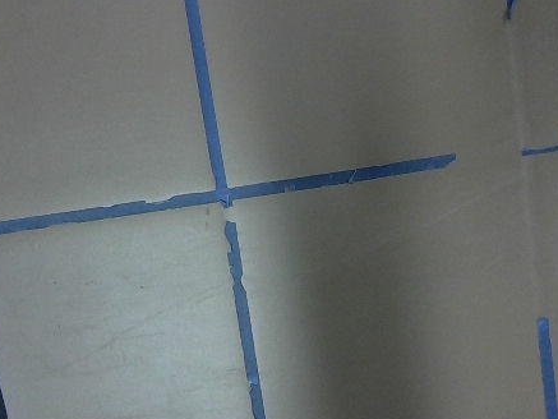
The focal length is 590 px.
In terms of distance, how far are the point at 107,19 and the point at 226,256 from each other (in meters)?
0.205

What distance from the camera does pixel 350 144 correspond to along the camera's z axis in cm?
46.8

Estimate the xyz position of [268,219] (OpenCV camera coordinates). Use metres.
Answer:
(-0.008, 0.008, 0.474)

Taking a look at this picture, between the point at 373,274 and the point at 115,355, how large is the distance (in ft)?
0.730

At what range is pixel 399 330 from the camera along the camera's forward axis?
48.2 centimetres

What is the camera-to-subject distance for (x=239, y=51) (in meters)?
0.461

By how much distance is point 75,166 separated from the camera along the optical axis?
0.470m

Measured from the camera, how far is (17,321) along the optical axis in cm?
48.3

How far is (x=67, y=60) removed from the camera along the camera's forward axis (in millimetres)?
462

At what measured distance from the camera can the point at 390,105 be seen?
1.524ft

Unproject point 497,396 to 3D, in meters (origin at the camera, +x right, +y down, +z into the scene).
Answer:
(0.180, 0.154, 0.487)

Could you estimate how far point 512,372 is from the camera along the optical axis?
1.591ft

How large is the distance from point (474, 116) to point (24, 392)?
1.408ft

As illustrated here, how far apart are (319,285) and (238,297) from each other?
6.7 cm

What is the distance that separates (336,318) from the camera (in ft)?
1.579

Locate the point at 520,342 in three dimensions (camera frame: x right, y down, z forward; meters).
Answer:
(0.196, 0.109, 0.482)

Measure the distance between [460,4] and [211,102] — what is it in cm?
20.4

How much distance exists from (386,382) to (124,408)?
8.62 inches
